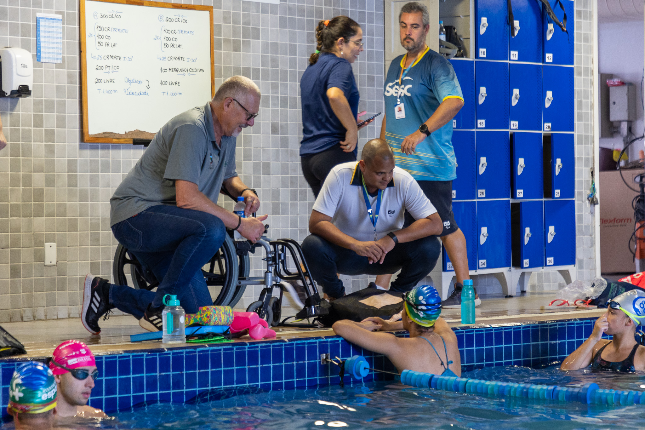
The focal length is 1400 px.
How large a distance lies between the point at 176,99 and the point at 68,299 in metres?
1.61

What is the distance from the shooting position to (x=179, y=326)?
550 cm

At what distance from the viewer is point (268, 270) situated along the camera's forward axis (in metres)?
6.83

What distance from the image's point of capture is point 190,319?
227 inches

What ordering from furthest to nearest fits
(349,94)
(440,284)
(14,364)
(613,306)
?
1. (440,284)
2. (349,94)
3. (613,306)
4. (14,364)

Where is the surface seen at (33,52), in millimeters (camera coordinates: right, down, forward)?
(-1813, -1020, 8812)

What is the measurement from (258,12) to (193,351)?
17.1ft

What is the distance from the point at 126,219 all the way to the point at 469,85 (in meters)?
4.90

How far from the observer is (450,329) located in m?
6.08

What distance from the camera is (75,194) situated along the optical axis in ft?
29.8

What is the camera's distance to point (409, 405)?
5082mm

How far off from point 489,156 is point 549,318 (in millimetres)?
3968

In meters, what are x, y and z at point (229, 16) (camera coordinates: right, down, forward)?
(-0.66, -1.40, 9.94)

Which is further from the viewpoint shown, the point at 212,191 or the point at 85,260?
the point at 85,260

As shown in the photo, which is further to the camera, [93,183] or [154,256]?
[93,183]

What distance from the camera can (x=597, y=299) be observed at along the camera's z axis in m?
8.39

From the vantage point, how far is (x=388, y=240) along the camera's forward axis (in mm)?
7031

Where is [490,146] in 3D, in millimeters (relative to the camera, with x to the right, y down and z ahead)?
(1281, -520, 10727)

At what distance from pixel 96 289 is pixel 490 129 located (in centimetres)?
494

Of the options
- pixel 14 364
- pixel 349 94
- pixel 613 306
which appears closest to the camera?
pixel 14 364

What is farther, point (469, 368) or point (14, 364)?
point (469, 368)

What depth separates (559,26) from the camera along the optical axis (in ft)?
36.8

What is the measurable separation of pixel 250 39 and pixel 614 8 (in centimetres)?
711
